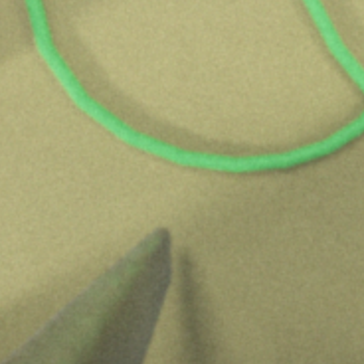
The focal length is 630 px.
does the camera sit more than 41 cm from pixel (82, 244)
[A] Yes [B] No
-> [B]
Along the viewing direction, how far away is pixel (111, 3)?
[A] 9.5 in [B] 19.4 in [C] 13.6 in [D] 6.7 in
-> [D]
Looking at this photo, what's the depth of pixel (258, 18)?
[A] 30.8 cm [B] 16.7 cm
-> [B]
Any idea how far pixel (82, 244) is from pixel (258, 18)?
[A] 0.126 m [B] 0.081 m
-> [B]
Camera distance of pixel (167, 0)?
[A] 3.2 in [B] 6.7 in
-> [B]
